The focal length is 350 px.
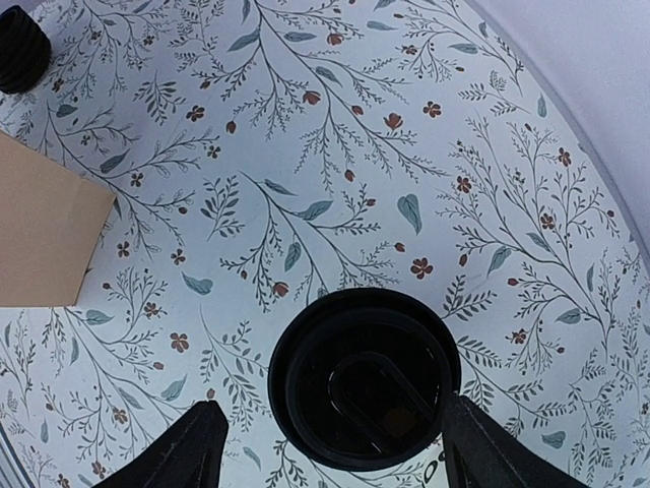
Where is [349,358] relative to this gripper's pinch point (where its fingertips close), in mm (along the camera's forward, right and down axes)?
(42, 8, -5)

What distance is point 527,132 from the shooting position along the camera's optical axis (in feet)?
0.932

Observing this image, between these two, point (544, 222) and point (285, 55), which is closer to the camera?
point (544, 222)

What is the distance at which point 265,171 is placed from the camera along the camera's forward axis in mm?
274

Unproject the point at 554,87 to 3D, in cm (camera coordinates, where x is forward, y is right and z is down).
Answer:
(29.4, 24.7, -16.7)

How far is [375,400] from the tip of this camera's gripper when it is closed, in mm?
47

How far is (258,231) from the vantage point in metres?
0.266

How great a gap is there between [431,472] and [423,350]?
18.3 centimetres

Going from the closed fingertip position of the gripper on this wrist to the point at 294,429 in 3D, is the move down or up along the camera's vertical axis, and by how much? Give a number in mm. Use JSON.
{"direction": "down", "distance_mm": 31}

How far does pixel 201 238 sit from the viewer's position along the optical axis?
0.265 m

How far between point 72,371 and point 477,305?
362 millimetres

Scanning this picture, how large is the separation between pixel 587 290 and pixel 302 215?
0.274 m

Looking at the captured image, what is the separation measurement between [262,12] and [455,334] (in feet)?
1.173

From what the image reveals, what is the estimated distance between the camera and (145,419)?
0.786ft

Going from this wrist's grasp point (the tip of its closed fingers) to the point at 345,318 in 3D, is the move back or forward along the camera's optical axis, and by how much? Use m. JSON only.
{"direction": "forward", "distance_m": 0.046}

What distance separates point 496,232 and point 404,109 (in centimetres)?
13.2

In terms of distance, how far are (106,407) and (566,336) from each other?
1.368 feet

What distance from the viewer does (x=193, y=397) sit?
0.244 meters

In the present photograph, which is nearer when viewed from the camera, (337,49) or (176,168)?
(176,168)

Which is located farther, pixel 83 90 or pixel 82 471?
pixel 83 90

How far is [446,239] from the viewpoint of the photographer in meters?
0.267

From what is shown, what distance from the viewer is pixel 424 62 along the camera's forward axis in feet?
0.963

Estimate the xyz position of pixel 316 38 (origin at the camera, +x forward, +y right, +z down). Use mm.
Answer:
(297, -10, -197)

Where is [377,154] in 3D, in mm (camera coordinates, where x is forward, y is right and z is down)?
(277, 42, -72)

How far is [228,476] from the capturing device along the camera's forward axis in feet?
0.766
